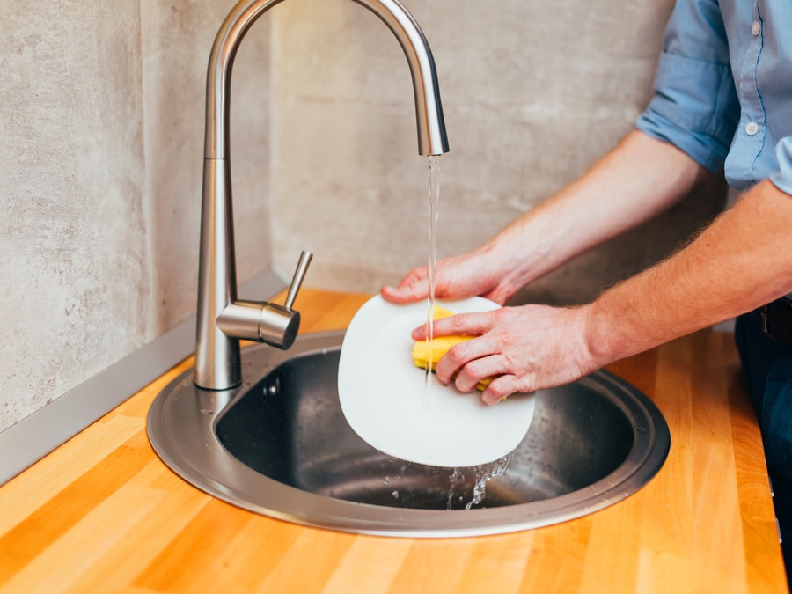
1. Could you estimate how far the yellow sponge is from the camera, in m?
1.40 metres
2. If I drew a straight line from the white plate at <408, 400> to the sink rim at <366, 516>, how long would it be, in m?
0.26 metres
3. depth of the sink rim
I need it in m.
1.18 metres
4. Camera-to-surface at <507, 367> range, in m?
1.36 metres
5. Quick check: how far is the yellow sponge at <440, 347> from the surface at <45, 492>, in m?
0.42 metres
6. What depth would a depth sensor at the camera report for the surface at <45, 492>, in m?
1.19 metres
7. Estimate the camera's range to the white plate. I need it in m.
1.43 metres
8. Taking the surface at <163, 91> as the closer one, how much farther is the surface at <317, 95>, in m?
0.25 metres
